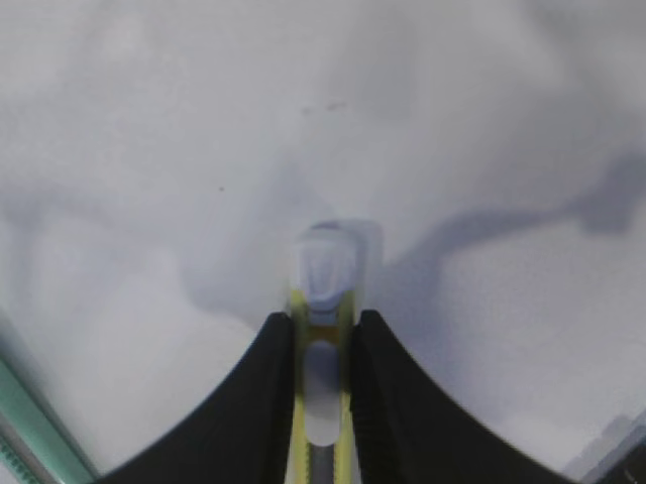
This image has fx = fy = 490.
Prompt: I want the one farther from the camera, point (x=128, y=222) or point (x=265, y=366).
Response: Point (x=128, y=222).

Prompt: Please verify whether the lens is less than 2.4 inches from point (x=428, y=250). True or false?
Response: false

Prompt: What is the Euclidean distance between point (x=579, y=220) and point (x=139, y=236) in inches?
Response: I get 4.1 inches.

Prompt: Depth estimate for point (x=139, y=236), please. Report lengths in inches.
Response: The depth is 4.7 inches.

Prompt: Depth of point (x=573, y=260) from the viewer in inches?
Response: Its depth is about 4.6 inches.

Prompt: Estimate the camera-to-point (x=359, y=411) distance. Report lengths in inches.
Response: About 4.1 inches from the camera.

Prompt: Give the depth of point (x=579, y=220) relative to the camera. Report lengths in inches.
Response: Approximately 4.5 inches.

